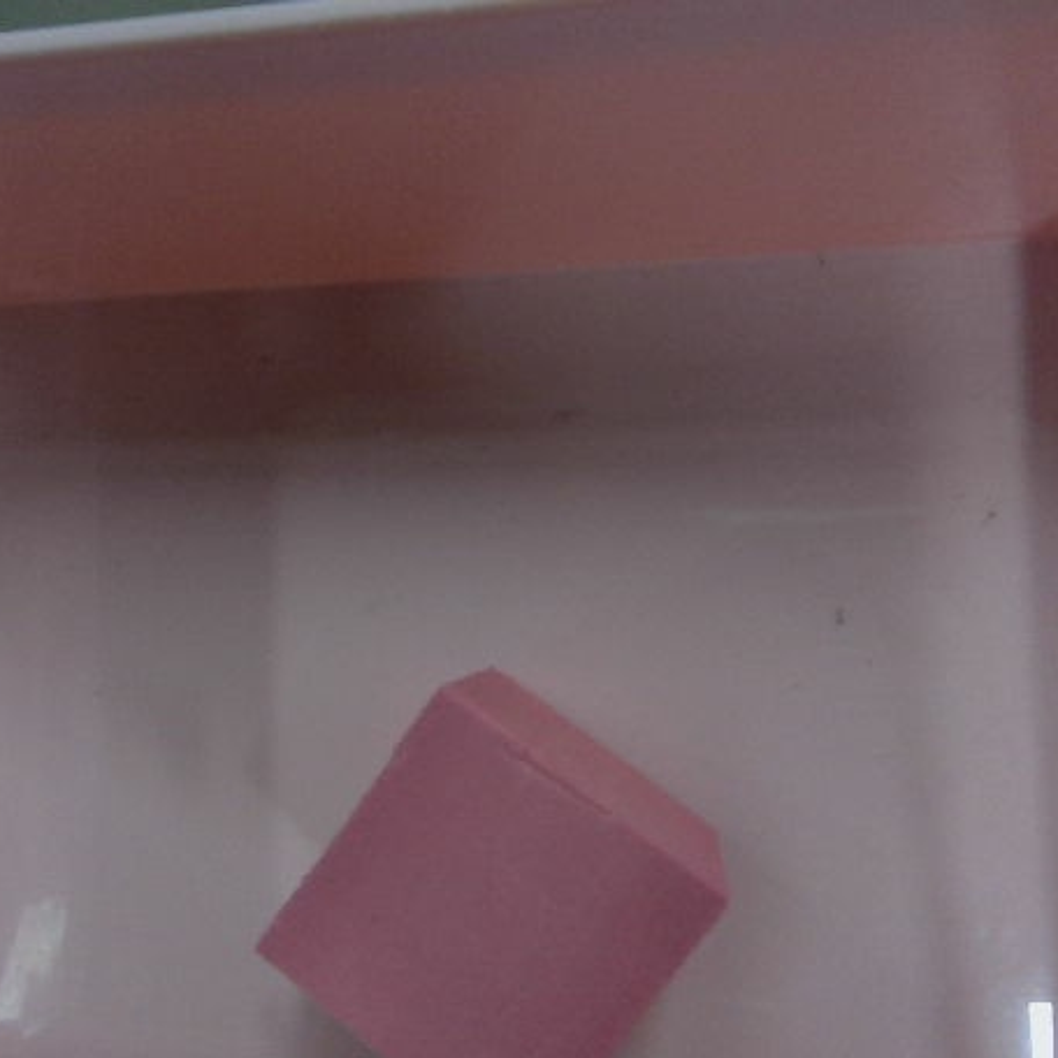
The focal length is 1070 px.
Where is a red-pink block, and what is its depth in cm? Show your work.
Location: (516, 892)
Edge pixels: (359, 804), (642, 1015)
Span in pixels = √((642 − 359)² + (1015 − 804)²) = 353 px
True span ≈ 6.1 cm
Distance from the camera = focal length × true span / span in pixels = 1070 × 6.1 / 353 = 18.5 cm
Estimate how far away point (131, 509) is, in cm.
28.0
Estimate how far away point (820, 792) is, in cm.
24.1
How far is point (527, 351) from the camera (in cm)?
26.3
